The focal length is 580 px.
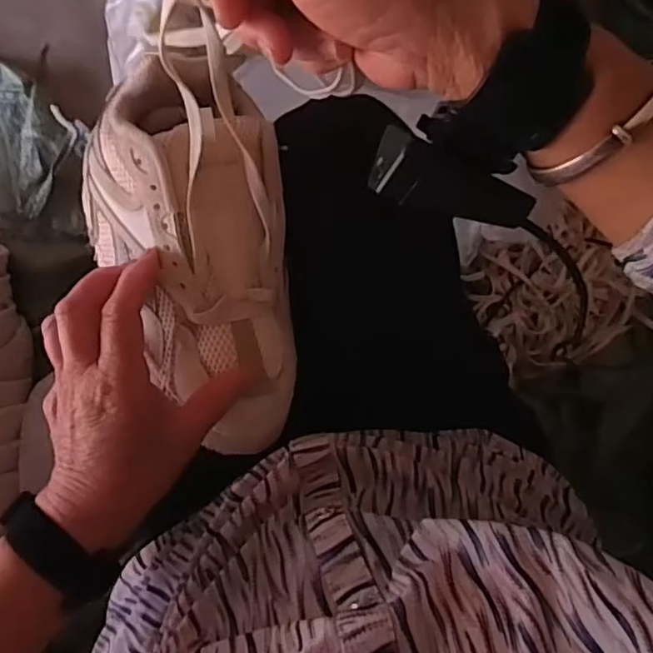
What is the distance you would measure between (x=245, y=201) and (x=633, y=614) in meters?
0.280

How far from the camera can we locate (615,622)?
0.231 m

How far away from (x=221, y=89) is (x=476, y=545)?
0.264 meters

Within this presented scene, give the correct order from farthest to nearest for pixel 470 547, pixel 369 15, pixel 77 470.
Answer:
pixel 77 470 → pixel 470 547 → pixel 369 15

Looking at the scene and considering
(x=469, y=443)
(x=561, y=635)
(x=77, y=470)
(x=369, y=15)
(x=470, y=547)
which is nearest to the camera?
(x=369, y=15)

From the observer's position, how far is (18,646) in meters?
0.305

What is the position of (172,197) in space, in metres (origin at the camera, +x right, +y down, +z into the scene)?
(-0.087, -0.073, 0.331)

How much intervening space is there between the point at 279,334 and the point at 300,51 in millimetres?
187

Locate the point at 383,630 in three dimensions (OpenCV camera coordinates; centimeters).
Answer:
(2.5, 13.3, 25.7)

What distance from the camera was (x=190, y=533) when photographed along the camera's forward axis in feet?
1.250

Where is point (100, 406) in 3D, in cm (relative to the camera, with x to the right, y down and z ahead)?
(-12.0, 4.2, 31.1)

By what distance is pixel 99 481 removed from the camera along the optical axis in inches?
12.35

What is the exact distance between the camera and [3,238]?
757mm

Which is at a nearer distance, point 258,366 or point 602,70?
point 602,70

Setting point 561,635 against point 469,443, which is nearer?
point 561,635

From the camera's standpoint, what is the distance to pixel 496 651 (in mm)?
251

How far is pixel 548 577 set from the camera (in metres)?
0.266

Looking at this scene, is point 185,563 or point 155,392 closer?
point 155,392

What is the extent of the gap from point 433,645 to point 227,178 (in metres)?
0.264

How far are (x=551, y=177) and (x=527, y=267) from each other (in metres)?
0.551

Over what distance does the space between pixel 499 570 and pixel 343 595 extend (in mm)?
83

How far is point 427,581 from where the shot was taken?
277 millimetres

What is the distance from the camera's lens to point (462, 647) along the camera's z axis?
0.839 feet
